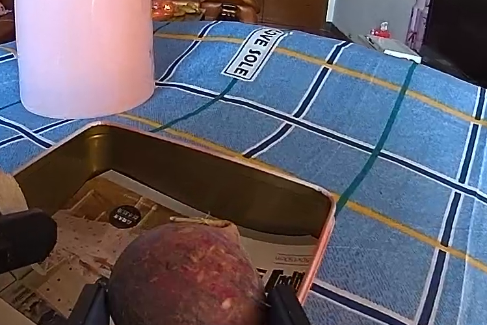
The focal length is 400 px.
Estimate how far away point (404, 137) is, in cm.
30.0
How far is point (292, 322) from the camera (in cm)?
9.5
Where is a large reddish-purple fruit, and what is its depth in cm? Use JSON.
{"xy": [185, 290], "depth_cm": 10.2}
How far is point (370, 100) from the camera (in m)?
0.326
